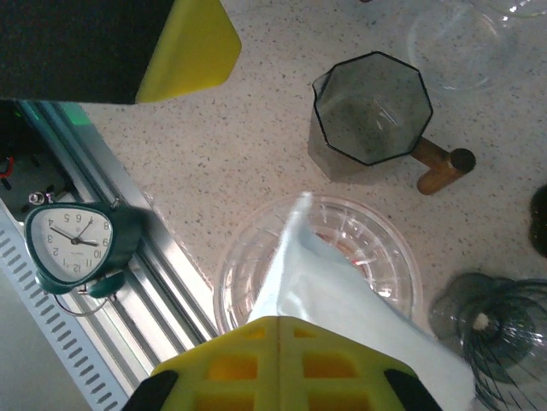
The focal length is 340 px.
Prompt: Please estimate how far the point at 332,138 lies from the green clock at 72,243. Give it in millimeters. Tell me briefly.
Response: approx 266 millimetres

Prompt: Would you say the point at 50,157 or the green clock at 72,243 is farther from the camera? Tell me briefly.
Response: The point at 50,157 is the more distant one.

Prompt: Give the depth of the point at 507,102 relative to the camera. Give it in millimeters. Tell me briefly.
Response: I'd estimate 323 millimetres.

